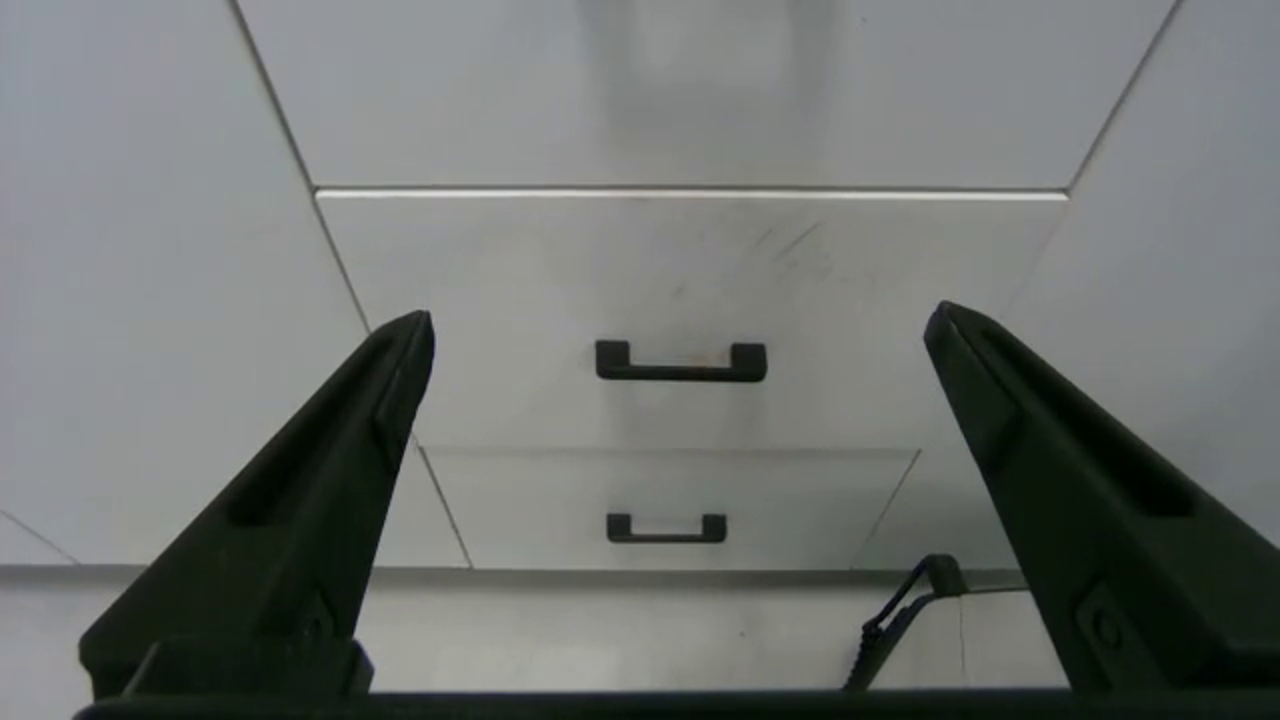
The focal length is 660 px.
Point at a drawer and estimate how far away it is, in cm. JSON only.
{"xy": [869, 93], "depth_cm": 29.7}
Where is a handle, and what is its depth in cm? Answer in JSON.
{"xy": [749, 363], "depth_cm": 40.4}
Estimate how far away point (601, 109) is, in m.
0.30
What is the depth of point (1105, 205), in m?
0.34
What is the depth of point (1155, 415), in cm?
47.2
